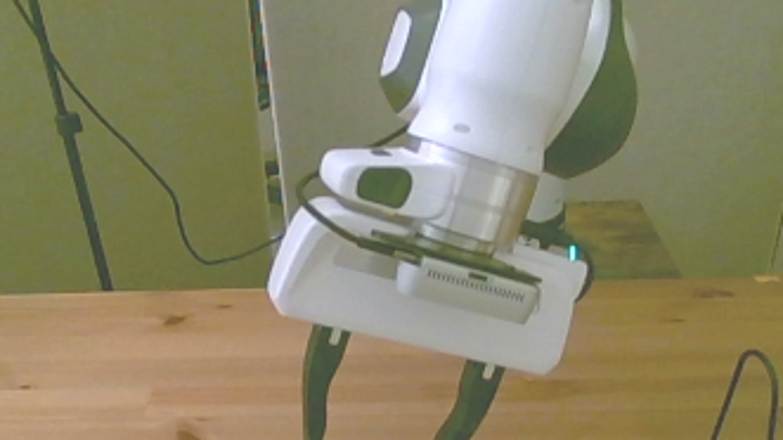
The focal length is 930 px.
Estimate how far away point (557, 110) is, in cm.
55.3
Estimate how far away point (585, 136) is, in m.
0.632
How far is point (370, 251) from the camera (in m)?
0.567
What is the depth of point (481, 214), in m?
0.547
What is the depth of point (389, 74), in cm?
60.6
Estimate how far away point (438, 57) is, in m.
0.546
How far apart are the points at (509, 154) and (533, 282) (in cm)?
9.4
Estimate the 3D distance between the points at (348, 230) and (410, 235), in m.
0.038
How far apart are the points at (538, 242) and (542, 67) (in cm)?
12.0
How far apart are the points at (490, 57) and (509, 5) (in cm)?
2.9
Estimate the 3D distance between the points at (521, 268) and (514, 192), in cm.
5.9
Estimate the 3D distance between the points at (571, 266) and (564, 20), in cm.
16.1
